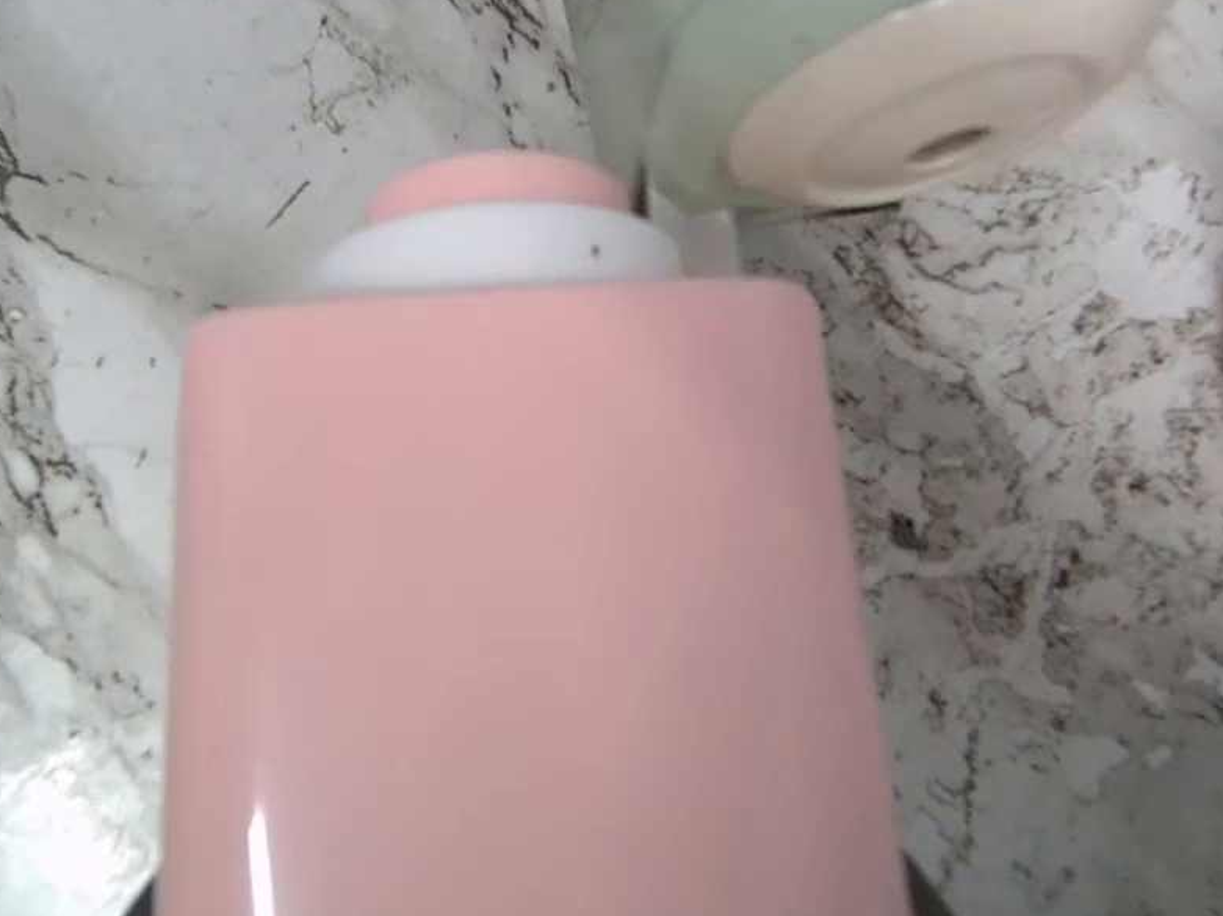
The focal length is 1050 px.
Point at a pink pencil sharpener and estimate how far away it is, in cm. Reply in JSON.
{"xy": [526, 708], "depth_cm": 7.1}
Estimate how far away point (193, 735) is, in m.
0.074
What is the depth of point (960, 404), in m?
0.175
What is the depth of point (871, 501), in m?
0.171
